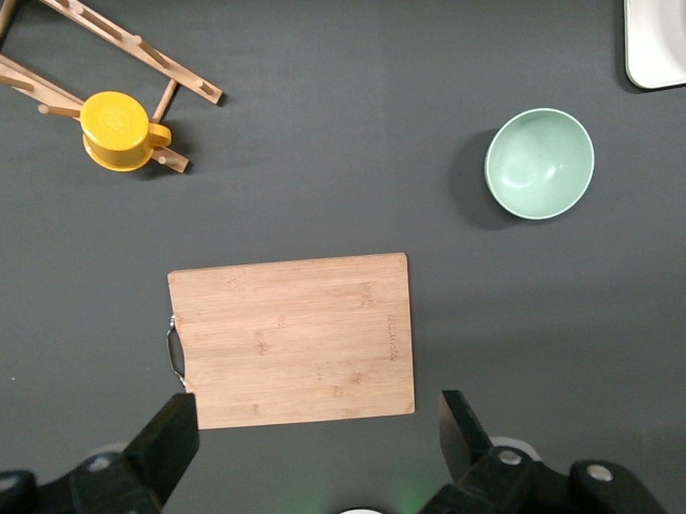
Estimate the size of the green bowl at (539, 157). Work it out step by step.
Actual size ≈ 13.2 cm
Edges: (503, 126), (577, 200)
Size in pixels = sqrt((577 - 503)^2 + (200 - 126)^2) = 105 px
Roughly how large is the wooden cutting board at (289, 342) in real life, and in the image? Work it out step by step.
Actual size ≈ 32.4 cm
Edges: (183, 350), (410, 333)
Size in pixels = sqrt((410 - 183)^2 + (350 - 333)^2) = 228 px
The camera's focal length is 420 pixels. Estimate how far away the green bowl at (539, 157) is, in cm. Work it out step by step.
Distance = focal length * actual size / size in pixels = 420 * 13.2 / 105 = 52.8 cm
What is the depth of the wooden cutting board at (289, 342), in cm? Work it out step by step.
Distance = focal length * actual size / size in pixels = 420 * 32.4 / 228 = 59.7 cm
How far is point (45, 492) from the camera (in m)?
0.102
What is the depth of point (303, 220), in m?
0.573
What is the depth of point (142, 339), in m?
0.600
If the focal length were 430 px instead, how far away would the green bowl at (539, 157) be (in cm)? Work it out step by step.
Distance = focal length * actual size / size in pixels = 430 * 13.2 / 105 = 54.1 cm
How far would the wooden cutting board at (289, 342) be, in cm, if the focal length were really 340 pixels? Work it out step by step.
Distance = focal length * actual size / size in pixels = 340 * 32.4 / 228 = 48.3 cm
